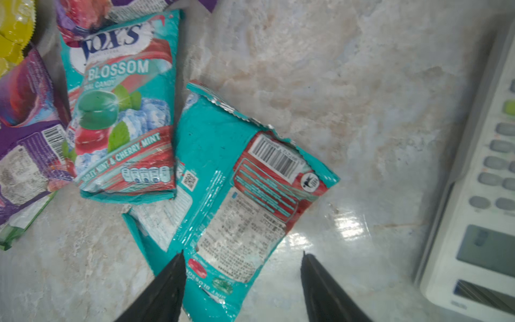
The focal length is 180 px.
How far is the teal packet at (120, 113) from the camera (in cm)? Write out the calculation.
True span: about 14.8 cm
Opposite edges: (120, 24), (120, 202)
Apparent span = 202 - 24 = 178 px
Depth = focal length * true span / apparent span = 180 * 14.8 / 178 = 15.0 cm
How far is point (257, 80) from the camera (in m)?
0.151
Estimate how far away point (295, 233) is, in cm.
15.1
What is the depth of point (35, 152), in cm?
18.3
